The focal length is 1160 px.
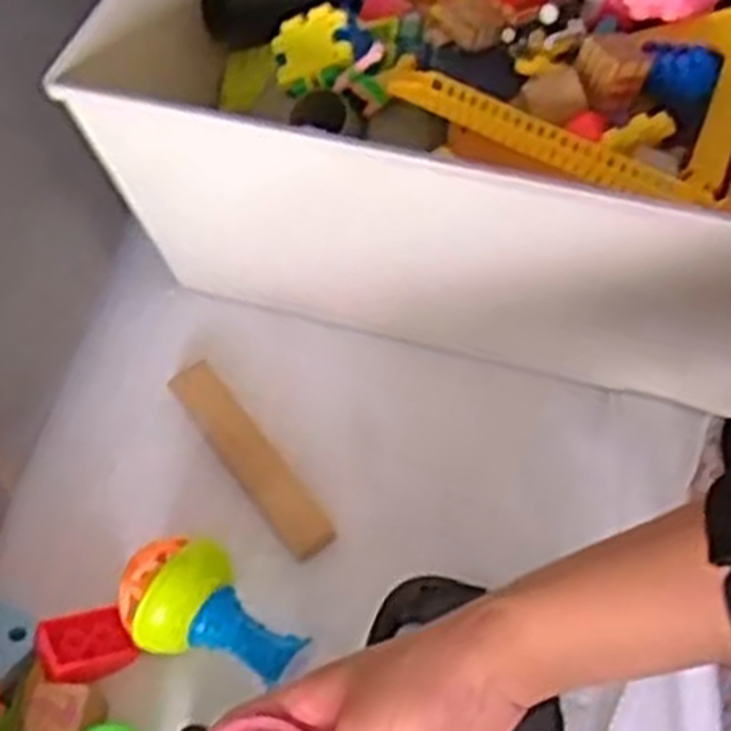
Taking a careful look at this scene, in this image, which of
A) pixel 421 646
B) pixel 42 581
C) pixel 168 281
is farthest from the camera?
pixel 168 281

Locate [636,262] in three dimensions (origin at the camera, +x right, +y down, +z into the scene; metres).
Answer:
(0.138, -0.052, 0.585)

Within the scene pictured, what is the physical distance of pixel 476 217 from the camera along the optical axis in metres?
0.60

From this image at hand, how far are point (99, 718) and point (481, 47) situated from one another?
427 mm

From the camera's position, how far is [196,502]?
2.340 ft

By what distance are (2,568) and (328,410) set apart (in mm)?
202

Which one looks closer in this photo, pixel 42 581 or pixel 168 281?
pixel 42 581

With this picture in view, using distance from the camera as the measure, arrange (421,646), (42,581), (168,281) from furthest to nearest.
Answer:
(168,281), (42,581), (421,646)

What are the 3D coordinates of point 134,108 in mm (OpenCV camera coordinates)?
(-119, -133, 638)

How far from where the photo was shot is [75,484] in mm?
690

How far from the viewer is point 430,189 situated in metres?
0.59

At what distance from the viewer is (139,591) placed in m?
0.61

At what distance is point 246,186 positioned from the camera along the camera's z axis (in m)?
0.65

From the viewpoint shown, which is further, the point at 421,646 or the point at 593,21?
the point at 593,21

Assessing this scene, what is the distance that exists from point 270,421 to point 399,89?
8.10 inches

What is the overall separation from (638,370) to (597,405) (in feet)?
0.12

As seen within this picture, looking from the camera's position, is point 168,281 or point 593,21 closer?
point 593,21

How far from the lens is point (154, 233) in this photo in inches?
29.18

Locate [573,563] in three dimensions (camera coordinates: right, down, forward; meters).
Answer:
(0.083, 0.079, 0.453)

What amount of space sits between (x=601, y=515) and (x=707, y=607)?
0.22 metres

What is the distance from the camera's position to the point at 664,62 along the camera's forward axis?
0.64 meters

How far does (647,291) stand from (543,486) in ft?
0.43

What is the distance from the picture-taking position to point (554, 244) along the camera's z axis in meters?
0.60
